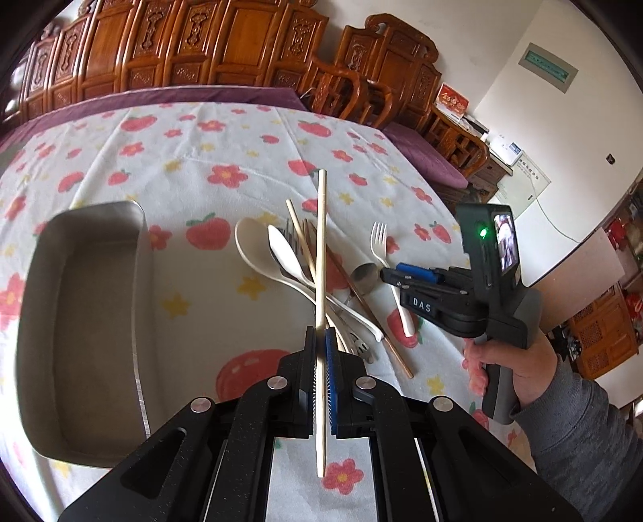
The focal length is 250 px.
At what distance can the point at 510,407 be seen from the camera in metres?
0.162

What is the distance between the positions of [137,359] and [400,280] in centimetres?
24.6

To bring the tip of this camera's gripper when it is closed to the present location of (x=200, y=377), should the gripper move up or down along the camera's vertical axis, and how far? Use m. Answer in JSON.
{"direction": "down", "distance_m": 0.047}

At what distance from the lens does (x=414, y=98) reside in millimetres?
1141

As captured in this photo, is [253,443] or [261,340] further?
[261,340]

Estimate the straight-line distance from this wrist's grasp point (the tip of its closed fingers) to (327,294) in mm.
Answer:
120

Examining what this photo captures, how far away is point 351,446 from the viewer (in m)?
0.171

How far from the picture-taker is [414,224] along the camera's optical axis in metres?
0.390

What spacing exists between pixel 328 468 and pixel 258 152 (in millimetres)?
419

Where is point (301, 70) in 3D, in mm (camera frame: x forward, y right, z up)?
(883, -92, 965)

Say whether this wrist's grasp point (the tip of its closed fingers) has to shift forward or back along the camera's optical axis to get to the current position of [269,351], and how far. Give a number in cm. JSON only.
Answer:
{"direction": "forward", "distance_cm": 6.8}

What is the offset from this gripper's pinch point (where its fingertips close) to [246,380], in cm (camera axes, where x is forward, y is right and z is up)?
(4.7, -5.9, -5.1)

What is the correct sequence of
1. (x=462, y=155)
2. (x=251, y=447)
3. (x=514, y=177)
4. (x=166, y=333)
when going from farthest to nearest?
(x=514, y=177)
(x=462, y=155)
(x=166, y=333)
(x=251, y=447)

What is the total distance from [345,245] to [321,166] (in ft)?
0.577

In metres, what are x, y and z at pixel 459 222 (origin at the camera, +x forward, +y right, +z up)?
(0.163, 0.104, 0.038)

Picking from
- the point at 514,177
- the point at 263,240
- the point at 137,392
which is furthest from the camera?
the point at 514,177

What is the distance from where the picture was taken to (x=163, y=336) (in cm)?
16.9

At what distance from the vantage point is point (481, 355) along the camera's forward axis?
0.532 ft

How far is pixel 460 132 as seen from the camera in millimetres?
1039

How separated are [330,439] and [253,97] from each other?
1044mm

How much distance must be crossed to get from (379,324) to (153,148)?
1.345 ft

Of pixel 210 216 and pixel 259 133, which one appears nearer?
pixel 210 216

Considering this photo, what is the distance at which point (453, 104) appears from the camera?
1.198 m

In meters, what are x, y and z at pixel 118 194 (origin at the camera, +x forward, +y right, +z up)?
(0.221, -0.254, 0.099)

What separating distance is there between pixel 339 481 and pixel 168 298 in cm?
21.5

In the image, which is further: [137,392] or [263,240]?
[263,240]

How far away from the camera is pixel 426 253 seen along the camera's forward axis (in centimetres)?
35.6
